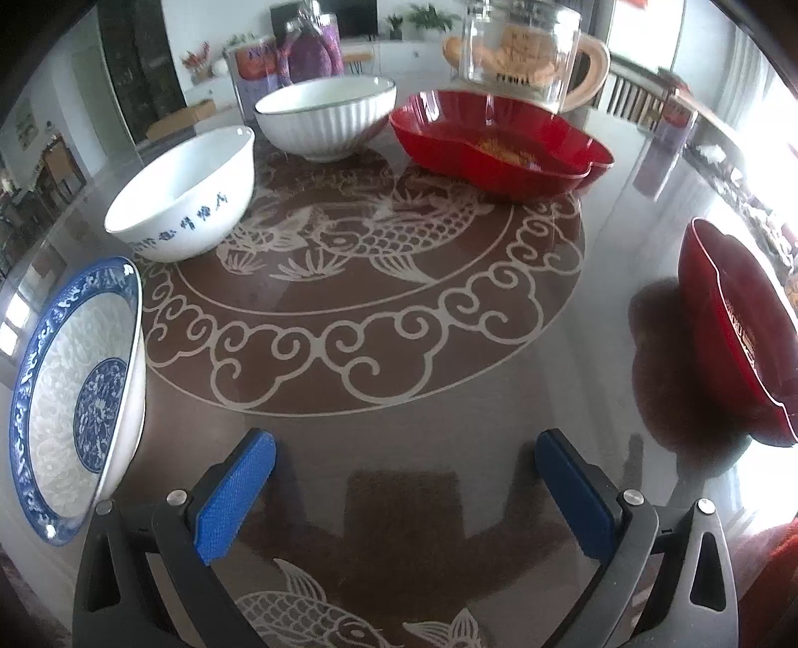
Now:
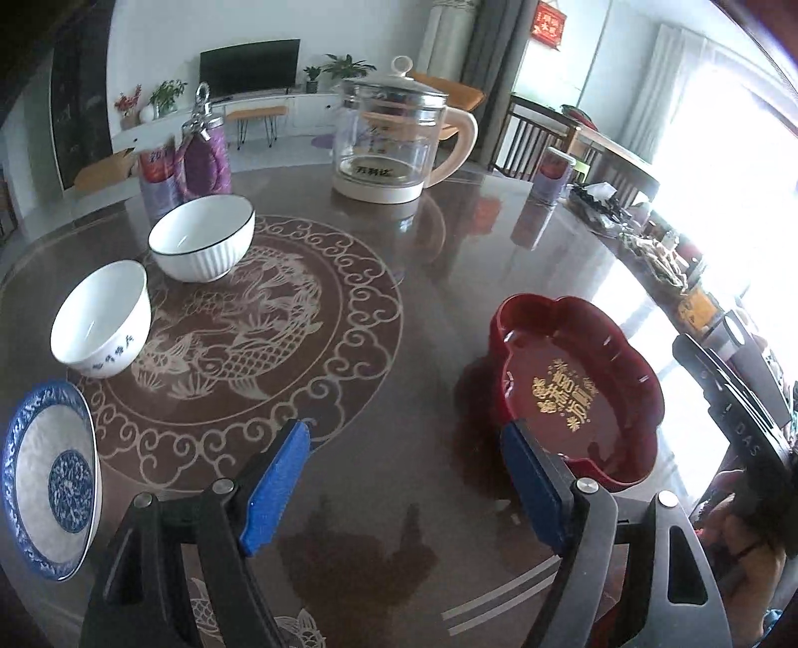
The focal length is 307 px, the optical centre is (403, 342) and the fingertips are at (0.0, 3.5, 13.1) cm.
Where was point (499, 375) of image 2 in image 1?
[710, 297]
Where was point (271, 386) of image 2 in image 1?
[436, 268]
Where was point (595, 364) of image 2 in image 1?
[752, 314]
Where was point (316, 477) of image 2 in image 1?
[518, 391]
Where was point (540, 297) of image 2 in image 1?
[714, 227]
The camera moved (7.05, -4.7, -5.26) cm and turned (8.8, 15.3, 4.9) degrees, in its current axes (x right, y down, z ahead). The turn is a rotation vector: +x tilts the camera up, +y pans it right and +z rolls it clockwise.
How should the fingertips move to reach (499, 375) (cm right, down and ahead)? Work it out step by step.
Match in image 1: (710, 297)
Lens distortion: too large to triangulate
Depth ≈ 19.9 cm
Right of the camera ≈ 6.5 cm
Down from the camera ≈ 2.2 cm
Offset = (right, down, depth) − fingertips = (6.5, 2.2, 19.9) − (0.0, 3.5, 13.1) = (6.5, -1.3, 6.8) cm
Would closing now pinch that exact spot? no
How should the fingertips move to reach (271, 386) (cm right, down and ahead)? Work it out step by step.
Match in image 1: (436, 268)
Lens distortion: too large to triangulate
Depth ≈ 21.2 cm
Right of the camera ≈ -9.8 cm
Down from the camera ≈ 3.3 cm
Offset = (right, down, depth) − fingertips = (-9.8, 3.3, 21.2) − (0.0, 3.5, 13.1) = (-9.8, -0.2, 8.1) cm
Would closing now pinch that exact spot? no
